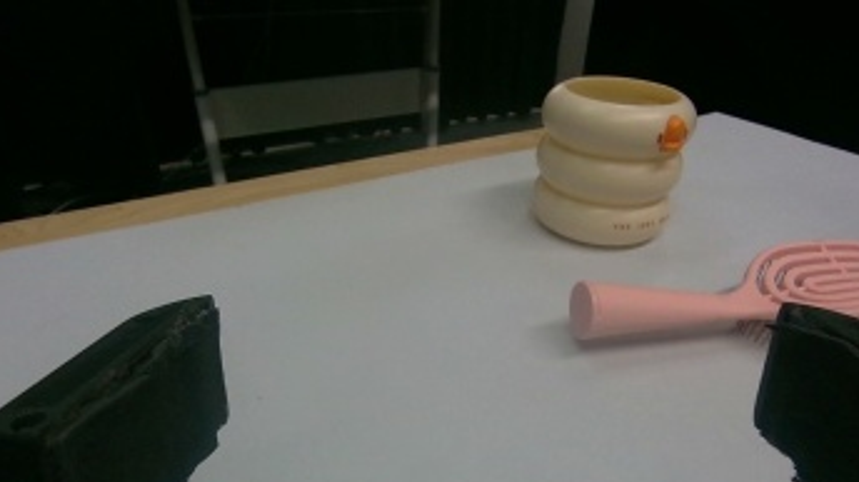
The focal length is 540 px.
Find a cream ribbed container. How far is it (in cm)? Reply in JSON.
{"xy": [618, 118], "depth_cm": 33.9}
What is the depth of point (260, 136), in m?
1.94
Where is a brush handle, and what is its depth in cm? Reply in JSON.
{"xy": [613, 310], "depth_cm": 27.8}
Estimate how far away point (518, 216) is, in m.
0.43
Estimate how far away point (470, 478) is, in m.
0.23
